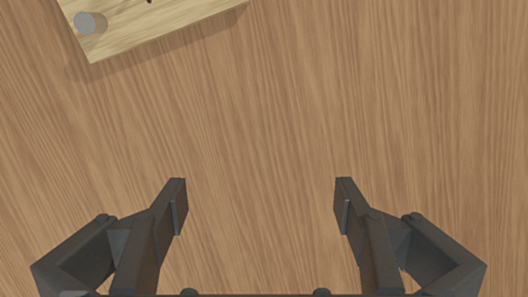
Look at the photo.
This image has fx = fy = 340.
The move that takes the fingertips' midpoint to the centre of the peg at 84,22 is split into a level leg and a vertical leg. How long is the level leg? 16.9cm
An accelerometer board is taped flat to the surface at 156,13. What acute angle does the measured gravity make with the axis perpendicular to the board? 0 degrees
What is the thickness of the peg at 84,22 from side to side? 1.8cm
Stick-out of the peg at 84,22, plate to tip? 2.5cm
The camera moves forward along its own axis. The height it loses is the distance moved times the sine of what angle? 70 degrees
